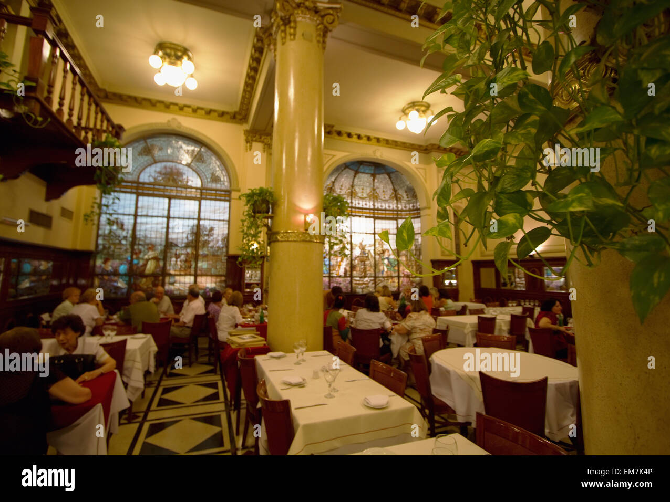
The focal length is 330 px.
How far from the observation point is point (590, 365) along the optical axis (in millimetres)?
686

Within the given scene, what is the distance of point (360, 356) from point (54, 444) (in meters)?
3.22

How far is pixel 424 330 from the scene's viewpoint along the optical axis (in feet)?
14.3

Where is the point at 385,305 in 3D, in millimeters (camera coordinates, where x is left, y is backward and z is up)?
(-1107, -7146, -1204)

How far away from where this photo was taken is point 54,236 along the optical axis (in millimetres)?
6415

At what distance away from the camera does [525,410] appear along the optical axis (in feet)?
7.49

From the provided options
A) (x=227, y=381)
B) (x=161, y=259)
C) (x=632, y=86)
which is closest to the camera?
(x=632, y=86)

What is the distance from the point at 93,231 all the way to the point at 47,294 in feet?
7.41

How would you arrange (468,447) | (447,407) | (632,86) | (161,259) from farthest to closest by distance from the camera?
(161,259)
(447,407)
(468,447)
(632,86)

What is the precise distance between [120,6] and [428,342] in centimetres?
765

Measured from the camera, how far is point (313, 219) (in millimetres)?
3937

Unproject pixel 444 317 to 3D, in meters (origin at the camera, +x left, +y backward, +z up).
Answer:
(-2.06, -6.14, -1.26)

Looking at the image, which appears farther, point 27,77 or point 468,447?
point 27,77

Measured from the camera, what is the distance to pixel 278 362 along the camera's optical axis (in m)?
3.12

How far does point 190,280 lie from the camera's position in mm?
8773

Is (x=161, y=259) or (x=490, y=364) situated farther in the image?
(x=161, y=259)

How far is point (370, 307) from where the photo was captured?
15.2 ft

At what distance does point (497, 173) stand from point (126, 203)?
32.4 ft

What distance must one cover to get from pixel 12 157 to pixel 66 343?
3.14 meters

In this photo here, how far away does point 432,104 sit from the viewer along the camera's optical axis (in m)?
8.83

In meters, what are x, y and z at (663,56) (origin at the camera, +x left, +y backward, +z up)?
(-0.41, -0.40, 0.24)

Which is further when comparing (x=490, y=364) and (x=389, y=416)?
(x=490, y=364)

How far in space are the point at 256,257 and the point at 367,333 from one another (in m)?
1.83
